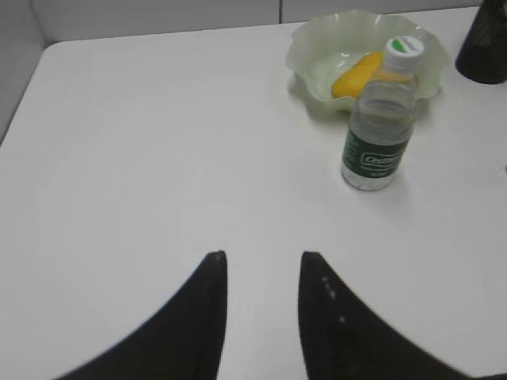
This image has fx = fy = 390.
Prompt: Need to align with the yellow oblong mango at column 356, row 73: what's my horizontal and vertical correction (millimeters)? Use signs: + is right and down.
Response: (127, -15)

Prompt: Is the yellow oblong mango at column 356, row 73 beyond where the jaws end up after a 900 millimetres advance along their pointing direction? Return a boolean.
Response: false

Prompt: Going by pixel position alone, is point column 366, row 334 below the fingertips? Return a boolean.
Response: true

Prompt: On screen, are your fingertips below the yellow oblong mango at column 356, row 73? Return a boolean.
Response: true

